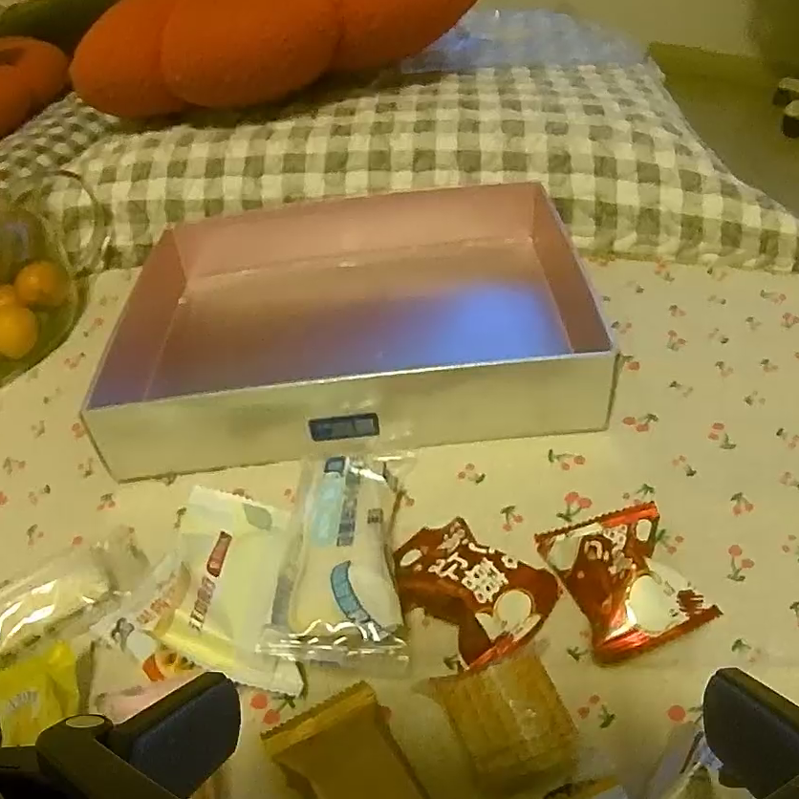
Input: Could you tell me whether the ridged cake @ (506,716) would fit into a gap 2.5 cm wide? True or false?
Output: False.
Input: Pick the farther one: the box @ (357,324) or the tan wafer @ (357,773).
Output: The box.
Input: Say the depth of the ridged cake @ (506,716). In centimetres, please.
Output: 22.2 cm.
Input: Please give distance of the tan wafer @ (357,773) from the ridged cake @ (506,716). In centimetres, please.
Output: 5.2 cm.
Input: Compute the norm of the vector from the snacks @ (377,611) to the box @ (357,324). In centimetres, please.
Output: 21.7 cm.
